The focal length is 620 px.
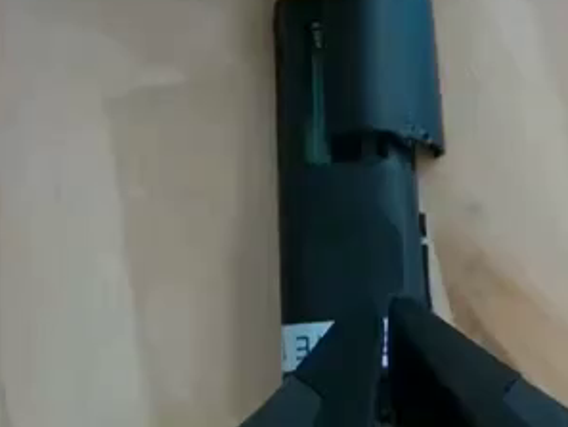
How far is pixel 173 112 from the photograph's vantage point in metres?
0.208

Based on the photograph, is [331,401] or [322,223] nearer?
[331,401]

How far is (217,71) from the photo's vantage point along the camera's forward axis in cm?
21.1

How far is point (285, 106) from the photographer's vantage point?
194mm

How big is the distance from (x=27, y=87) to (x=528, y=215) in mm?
169

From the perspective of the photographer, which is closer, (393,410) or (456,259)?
(393,410)

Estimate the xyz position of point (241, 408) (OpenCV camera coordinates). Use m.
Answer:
(-0.012, 0.057, 0.181)

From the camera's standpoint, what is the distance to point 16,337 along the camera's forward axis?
19.0 cm

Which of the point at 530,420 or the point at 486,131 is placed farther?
the point at 486,131

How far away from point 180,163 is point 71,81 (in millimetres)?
47

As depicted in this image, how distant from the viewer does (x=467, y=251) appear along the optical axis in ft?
0.626

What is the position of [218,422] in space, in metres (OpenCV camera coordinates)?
(-0.018, 0.060, 0.180)

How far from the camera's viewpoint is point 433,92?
0.638 ft

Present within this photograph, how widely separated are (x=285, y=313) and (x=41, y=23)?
5.14 inches

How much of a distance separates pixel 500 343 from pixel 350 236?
0.190 feet

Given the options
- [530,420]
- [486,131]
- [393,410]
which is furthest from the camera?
[486,131]

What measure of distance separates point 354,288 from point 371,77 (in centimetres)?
6.3

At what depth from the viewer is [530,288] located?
187 mm

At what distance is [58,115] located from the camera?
0.685ft

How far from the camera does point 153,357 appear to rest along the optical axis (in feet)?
0.611

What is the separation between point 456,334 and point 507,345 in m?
0.108

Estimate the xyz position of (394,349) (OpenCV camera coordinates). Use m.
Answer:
(0.016, 0.020, 0.089)

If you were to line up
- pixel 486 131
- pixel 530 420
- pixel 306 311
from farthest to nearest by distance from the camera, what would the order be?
1. pixel 486 131
2. pixel 306 311
3. pixel 530 420
